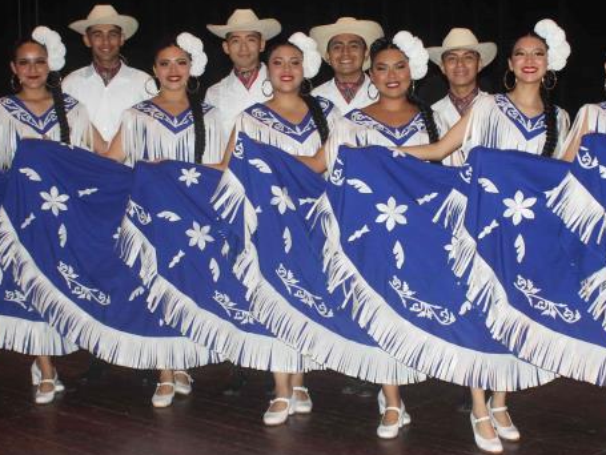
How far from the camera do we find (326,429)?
3.31 meters

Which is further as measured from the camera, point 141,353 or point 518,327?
point 141,353

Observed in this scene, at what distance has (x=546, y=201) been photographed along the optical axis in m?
2.93

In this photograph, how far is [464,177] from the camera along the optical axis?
3027 mm

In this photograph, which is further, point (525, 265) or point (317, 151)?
point (317, 151)

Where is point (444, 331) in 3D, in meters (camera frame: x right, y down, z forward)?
(0.44, 0.33, 3.05)

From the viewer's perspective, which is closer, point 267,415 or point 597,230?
point 597,230

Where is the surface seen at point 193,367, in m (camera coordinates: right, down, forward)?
(-0.44, 0.57, 3.97)

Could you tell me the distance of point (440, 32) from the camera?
187 inches

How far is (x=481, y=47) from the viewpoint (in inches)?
152

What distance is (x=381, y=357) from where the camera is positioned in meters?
3.17

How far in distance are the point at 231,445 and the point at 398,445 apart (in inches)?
21.1

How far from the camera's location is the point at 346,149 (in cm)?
312

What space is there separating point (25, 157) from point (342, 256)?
4.29ft

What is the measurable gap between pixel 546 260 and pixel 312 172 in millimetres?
849

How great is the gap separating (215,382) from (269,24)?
159 centimetres

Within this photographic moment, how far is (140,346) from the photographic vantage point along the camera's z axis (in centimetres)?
361

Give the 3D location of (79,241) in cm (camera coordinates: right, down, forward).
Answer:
(-83, 5, 366)

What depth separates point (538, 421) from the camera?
334 cm

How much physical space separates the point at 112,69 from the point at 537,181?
2332 mm

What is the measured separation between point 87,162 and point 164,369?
2.70 ft
